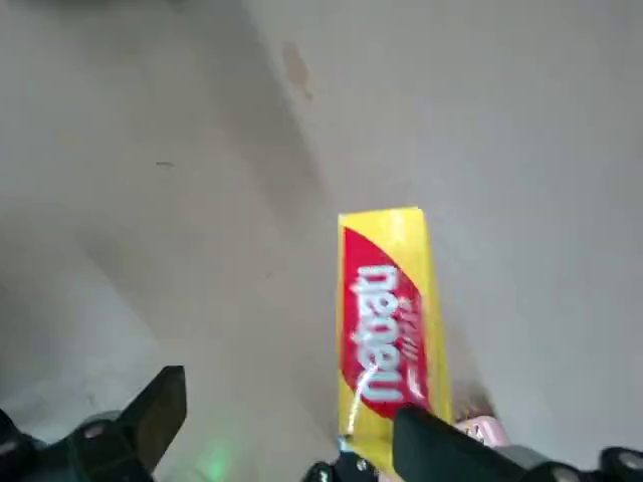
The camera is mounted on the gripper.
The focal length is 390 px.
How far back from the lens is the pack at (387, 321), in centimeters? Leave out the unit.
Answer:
15.5
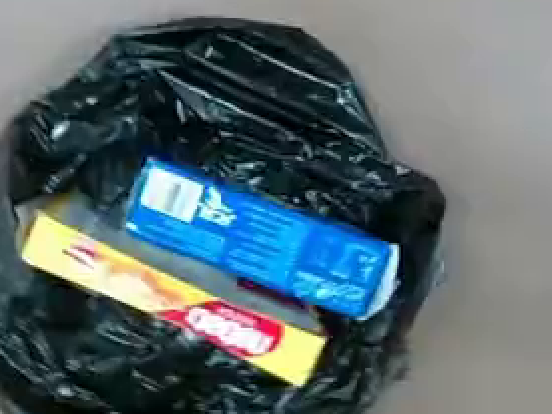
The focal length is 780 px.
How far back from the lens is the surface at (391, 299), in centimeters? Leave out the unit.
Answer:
54.3
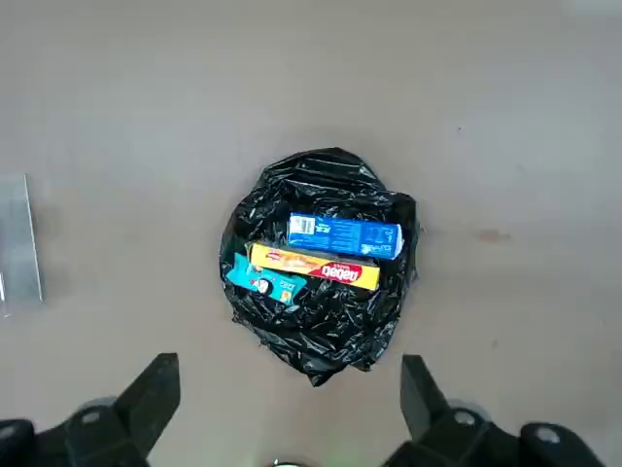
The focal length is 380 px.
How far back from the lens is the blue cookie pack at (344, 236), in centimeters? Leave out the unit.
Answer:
60.8
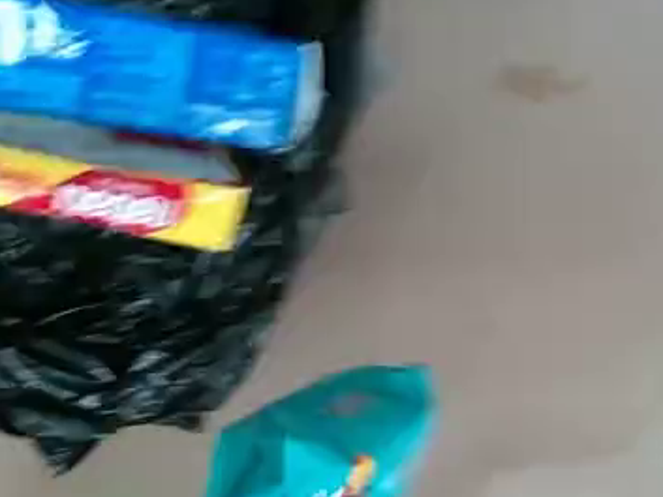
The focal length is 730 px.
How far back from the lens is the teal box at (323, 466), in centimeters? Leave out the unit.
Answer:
15.2
